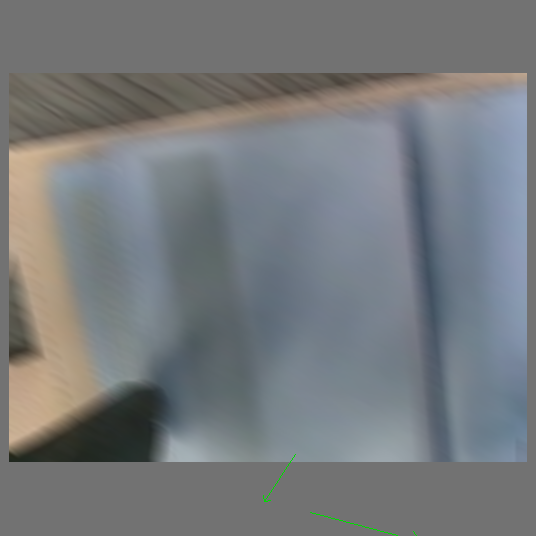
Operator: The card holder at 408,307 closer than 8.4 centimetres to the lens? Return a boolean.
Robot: False
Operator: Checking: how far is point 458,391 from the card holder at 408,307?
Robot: 2.1 centimetres.
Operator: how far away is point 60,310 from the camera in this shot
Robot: 15.6 centimetres.
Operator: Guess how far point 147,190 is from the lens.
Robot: 14.4 centimetres.
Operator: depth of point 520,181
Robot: 13.6 centimetres.
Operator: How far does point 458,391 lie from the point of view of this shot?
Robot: 14.6 centimetres.
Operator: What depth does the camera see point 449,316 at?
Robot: 14.3 centimetres.
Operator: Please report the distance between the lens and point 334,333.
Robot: 14.4 centimetres.
